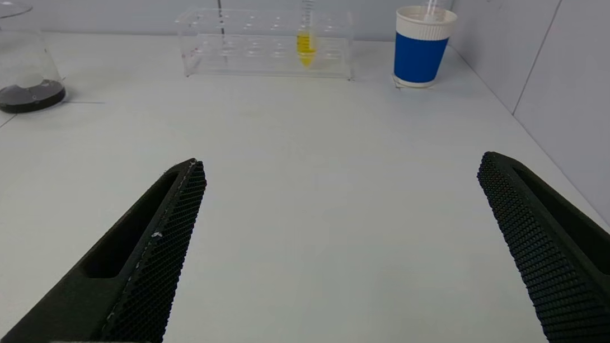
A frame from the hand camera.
From this vantage point, how far off is the surface at (x=576, y=320)? I need it in centimeters.

Around 7.4 cm.

What's the depth to the surface at (x=536, y=68)? I need it in centimeters.

40.3 cm or so.

How far is the surface at (x=339, y=40) from me, looking through this camera? I need it in centimeters.

Maybe 61.7 cm.

how far is the surface at (x=536, y=68) from the surface at (x=406, y=295) in real life
I need it in centimeters.

It comes to 32.0 cm.

Need depth of the surface at (x=406, y=295) from the camera. I need it in centimeters.

It's about 24.1 cm away.

Between the surface at (x=576, y=320) and the surface at (x=64, y=239), what's the distance? I need it in centimeters.

Straight line: 31.6 cm.

Which is further off, the surface at (x=70, y=308) or the surface at (x=64, y=239)?

Looks like the surface at (x=64, y=239).

distance from the surface at (x=339, y=40) to the surface at (x=385, y=30)? I need it in centimeters.

I get 10.4 cm.

